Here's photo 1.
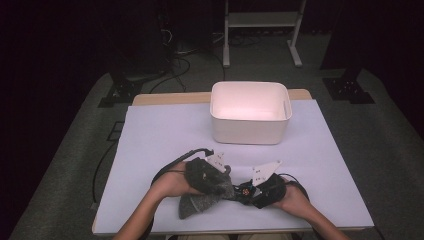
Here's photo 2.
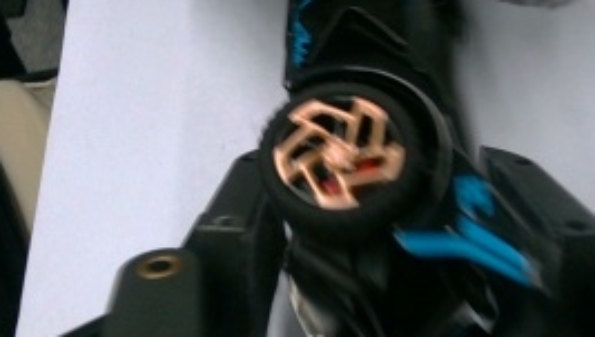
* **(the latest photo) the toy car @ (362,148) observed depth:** 5.4 centimetres
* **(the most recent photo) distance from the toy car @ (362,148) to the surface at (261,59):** 11.0 centimetres
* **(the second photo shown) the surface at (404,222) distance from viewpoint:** 5.3 centimetres
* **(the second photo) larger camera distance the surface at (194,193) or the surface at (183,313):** the surface at (194,193)
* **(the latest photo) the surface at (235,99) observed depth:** 15.1 centimetres
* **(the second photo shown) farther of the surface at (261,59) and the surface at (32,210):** the surface at (32,210)
